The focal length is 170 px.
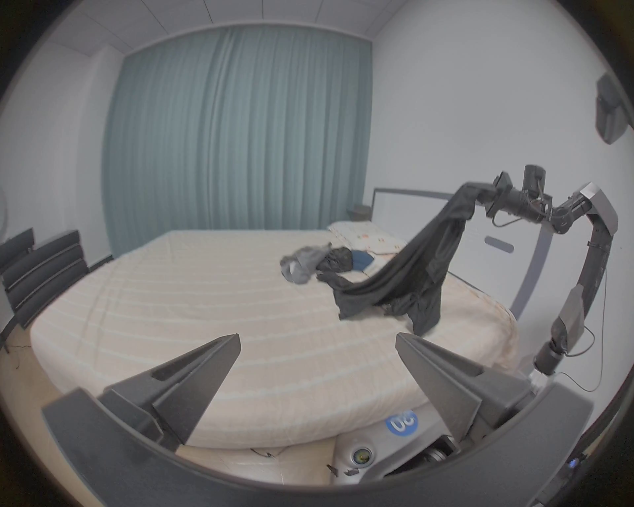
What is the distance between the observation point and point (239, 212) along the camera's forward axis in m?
1.689

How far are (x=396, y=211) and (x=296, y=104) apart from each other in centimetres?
147.0

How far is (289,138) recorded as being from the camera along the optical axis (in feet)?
5.030

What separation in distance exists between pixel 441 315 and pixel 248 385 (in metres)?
0.638

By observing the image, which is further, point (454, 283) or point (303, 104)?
point (303, 104)

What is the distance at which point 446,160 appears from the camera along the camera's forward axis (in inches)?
30.80

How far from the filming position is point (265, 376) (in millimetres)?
308

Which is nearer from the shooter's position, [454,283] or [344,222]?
[454,283]

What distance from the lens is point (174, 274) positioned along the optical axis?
24.89 inches

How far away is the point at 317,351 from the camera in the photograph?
1.277 feet

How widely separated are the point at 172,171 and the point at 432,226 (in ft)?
7.301

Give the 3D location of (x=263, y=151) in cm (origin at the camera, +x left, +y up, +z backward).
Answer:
(53.4, 102.1, -152.6)

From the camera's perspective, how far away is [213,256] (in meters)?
0.855

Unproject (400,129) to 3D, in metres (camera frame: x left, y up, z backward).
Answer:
(-0.702, 1.039, -1.165)

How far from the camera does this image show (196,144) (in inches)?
52.86

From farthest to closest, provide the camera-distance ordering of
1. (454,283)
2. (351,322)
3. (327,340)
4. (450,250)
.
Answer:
(454,283) → (351,322) → (327,340) → (450,250)

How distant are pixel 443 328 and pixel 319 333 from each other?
40.6 centimetres

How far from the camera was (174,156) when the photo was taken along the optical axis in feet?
4.350

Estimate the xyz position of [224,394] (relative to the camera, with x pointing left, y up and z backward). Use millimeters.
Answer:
(182, -281, -251)

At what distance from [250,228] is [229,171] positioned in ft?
2.097

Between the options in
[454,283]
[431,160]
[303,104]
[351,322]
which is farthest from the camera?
[303,104]

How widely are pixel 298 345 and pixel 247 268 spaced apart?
0.495 m

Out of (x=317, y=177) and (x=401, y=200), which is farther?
(x=317, y=177)
